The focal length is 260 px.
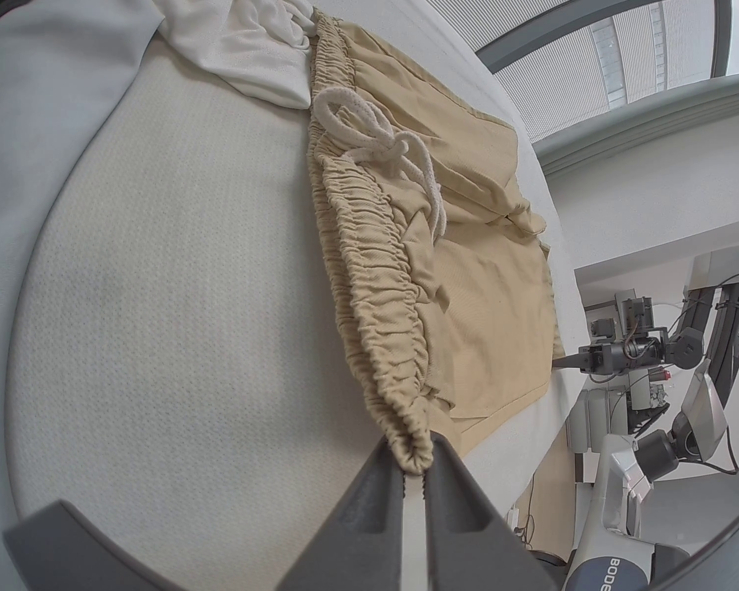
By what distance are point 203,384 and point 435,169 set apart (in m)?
0.181

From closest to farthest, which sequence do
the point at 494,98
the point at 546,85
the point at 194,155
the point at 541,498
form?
the point at 194,155
the point at 494,98
the point at 546,85
the point at 541,498

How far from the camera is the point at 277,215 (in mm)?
117

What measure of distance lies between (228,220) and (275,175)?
0.120 ft

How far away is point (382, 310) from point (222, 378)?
0.064m

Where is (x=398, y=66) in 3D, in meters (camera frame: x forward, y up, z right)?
(0.178, 0.200, 0.019)

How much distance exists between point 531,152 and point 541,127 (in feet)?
2.582

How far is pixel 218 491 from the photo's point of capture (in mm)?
71

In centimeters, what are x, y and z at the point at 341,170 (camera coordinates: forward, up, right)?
(11.0, 5.6, -1.4)

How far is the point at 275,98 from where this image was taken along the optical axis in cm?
12.4

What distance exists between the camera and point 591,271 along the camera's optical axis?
155.7 cm

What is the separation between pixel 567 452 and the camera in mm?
1659

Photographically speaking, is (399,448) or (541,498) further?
(541,498)

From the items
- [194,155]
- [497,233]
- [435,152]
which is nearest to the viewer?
[194,155]

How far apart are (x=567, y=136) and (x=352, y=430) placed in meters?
1.975

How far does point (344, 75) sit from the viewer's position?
5.54 inches

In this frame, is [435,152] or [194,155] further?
[435,152]

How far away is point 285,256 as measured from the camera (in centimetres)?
11.5

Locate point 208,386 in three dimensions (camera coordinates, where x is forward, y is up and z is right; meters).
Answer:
(0.082, -0.032, -0.058)

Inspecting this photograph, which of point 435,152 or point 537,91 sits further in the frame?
point 537,91

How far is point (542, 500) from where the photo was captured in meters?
1.144

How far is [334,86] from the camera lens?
13.7cm

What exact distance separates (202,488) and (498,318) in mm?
239
